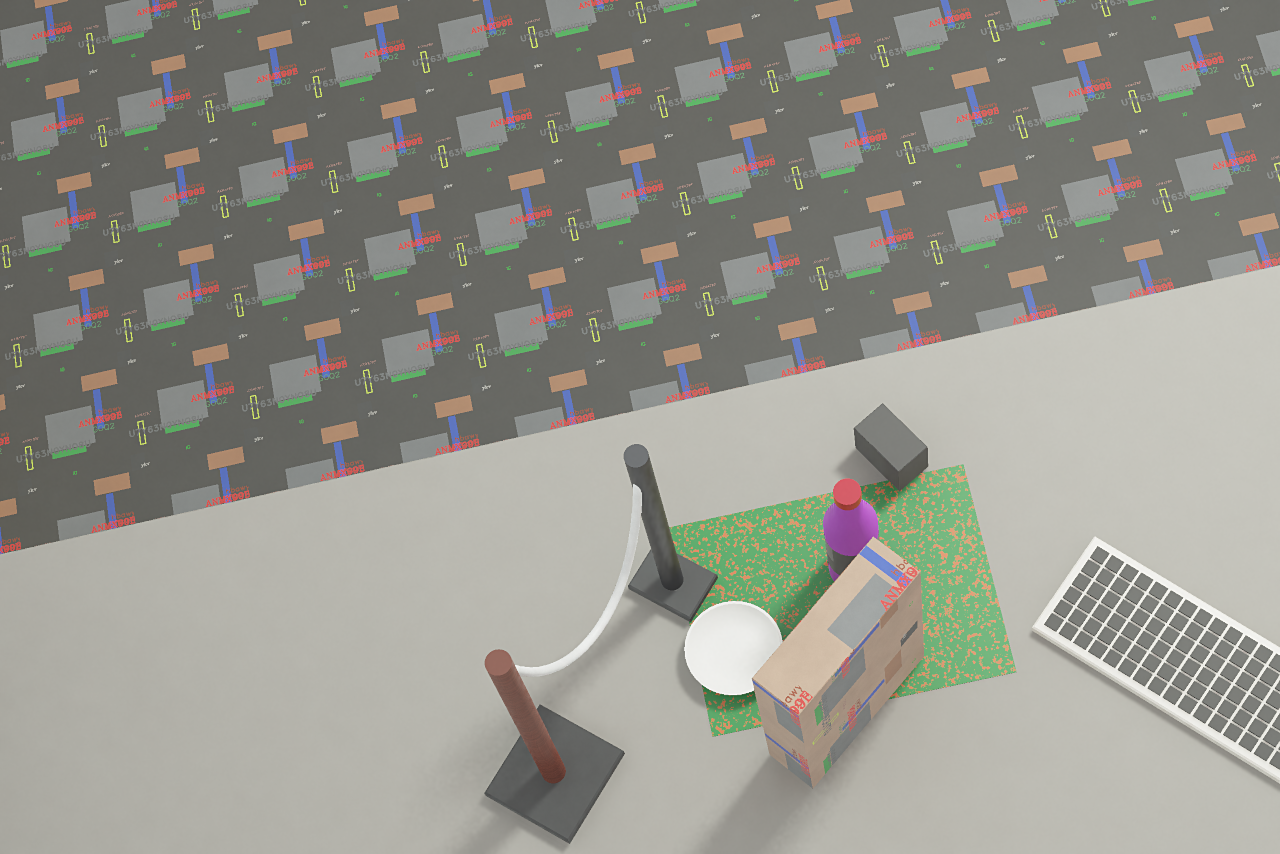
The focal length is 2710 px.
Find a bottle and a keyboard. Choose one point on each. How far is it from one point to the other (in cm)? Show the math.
Bottle: pixel (847, 526), depth ≈ 291.5 cm
Keyboard: pixel (1171, 652), depth ≈ 298.3 cm
Difference in the image plane ≈ 38.9 cm
Depth difference = 298.3 - 291.5 = 6.8 cm
Straight-line distance = √(difference in the image plane² + depth difference²) = √(38.9² + 6.8²) = 39.5 cm
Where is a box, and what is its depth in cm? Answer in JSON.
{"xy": [841, 662], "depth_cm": 274.4}
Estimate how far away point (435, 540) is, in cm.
314.9
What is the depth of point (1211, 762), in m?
2.947
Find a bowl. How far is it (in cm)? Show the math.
Pixel: (730, 646)
Opposite edges: (705, 686), (753, 605)
Size in pixels = √((753 - 705)² + (686 - 605)²) = 94 px
True size ≈ 10.7 cm
Distance from the camera = focal length · true size / size in pixels = 2710 · 10.7 / 94 = 308.5 cm
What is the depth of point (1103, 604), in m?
3.016
